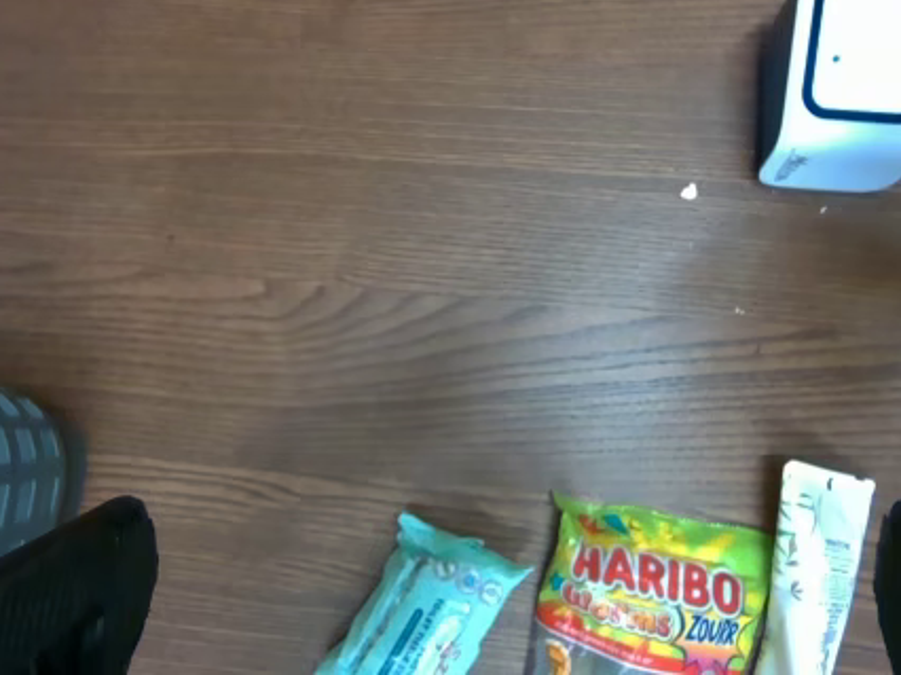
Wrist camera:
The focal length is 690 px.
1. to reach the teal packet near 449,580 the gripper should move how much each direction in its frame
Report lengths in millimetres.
Estimate: 32 mm to the left, 249 mm down and 211 mm forward.
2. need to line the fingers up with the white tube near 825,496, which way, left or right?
From what I can see, right.
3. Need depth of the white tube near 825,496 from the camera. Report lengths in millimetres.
That's 401 mm.
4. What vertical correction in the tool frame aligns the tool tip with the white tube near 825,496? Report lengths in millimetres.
The up/down offset of the white tube near 825,496 from the tool axis, in the end effector's frame, is 210 mm down.
